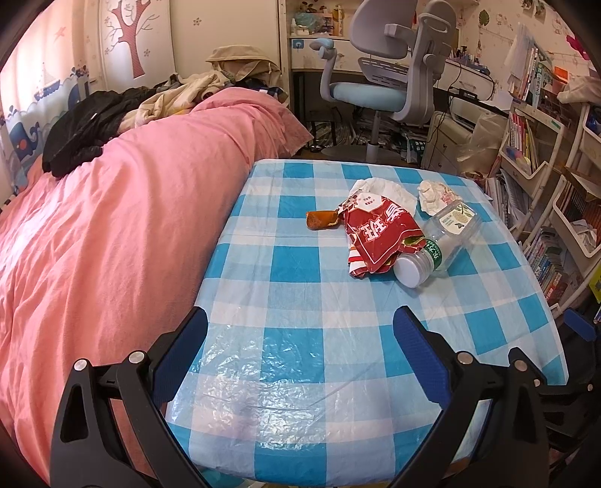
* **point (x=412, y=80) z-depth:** 0.48 m.
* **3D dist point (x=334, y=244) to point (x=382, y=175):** 0.21 m.
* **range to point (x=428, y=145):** 1.18 m.
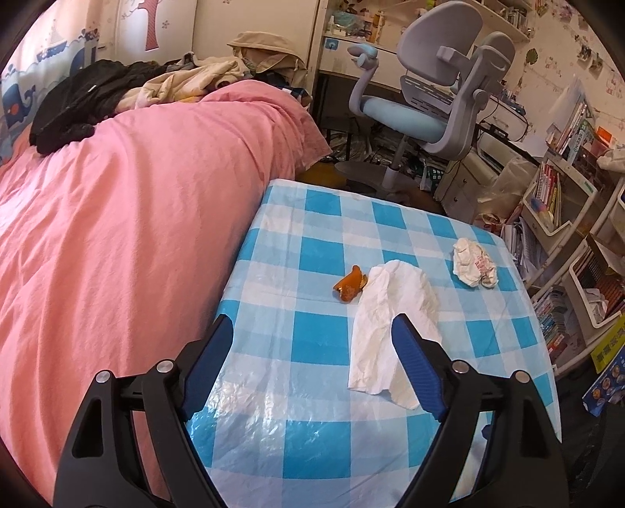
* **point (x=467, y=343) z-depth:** 0.24 m.
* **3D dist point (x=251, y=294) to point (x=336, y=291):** 0.09 m.
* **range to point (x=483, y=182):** 0.86 m.
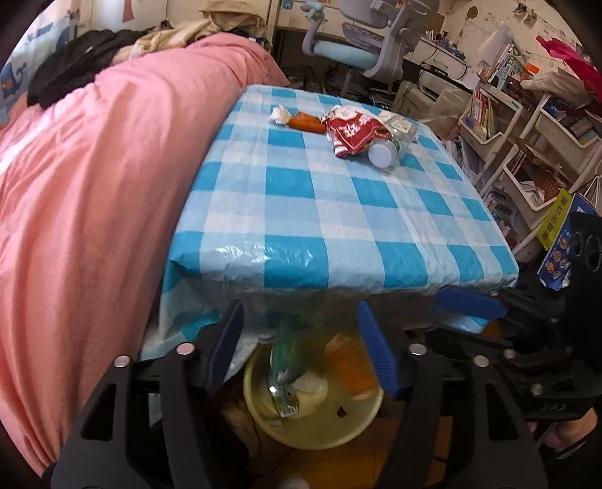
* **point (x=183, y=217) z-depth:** 0.20 m.
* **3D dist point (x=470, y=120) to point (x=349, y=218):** 1.04 m.
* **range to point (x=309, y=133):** 0.35 m.
